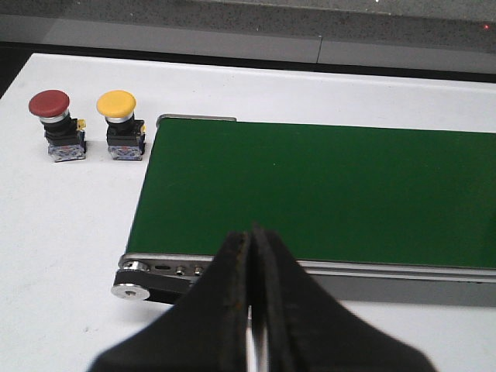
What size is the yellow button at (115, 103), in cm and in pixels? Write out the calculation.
Real size ~ 3.7 cm
Edges: (97, 103), (136, 103)
Apparent size = 136 - 97 = 39 px
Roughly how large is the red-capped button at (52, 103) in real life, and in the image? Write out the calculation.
Real size ~ 3.7 cm
Edges: (29, 103), (68, 103)
Apparent size = 68 - 29 = 39 px
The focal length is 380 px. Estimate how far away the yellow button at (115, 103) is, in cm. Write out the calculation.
Distance = focal length * real size / apparent size = 380 * 3.7 / 39 = 36.1 cm
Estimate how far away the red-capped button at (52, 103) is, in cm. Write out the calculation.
Distance = focal length * real size / apparent size = 380 * 3.7 / 39 = 36.1 cm
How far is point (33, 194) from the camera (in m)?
0.397
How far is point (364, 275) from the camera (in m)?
0.297
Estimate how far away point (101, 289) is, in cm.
33.6
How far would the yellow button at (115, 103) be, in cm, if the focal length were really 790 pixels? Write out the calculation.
Distance = focal length * real size / apparent size = 790 * 3.7 / 39 = 74.9 cm
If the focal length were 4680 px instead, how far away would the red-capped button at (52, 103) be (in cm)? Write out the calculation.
Distance = focal length * real size / apparent size = 4680 * 3.7 / 39 = 444.0 cm
